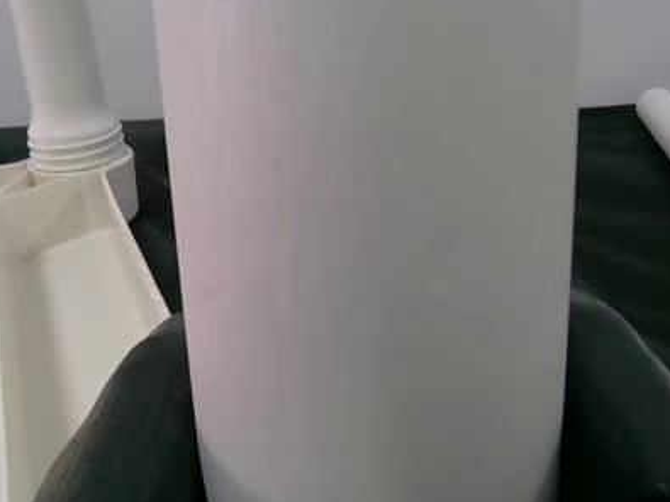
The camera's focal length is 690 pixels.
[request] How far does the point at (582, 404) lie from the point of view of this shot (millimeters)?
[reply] 63 millimeters from the camera.
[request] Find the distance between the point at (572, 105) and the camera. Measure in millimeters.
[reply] Approximately 60 millimeters.
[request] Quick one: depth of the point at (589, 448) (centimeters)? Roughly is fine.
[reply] It's about 6 centimeters away.
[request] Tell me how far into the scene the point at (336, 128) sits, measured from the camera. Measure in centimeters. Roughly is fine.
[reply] Close to 5 centimeters.
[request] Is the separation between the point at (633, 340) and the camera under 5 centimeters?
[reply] No.
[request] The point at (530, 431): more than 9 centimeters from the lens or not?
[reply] No.
